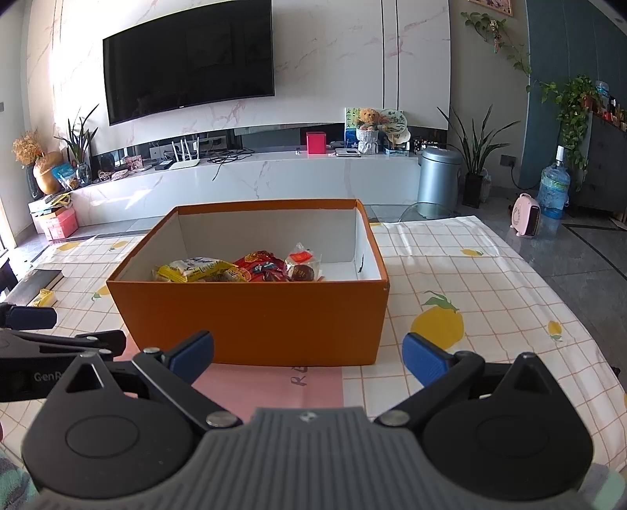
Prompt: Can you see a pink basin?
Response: no

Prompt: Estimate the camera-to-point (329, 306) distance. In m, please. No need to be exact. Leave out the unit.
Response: 0.3

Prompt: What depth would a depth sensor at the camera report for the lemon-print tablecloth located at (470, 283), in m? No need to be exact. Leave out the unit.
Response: 0.4

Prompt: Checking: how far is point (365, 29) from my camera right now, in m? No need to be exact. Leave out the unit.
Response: 1.4

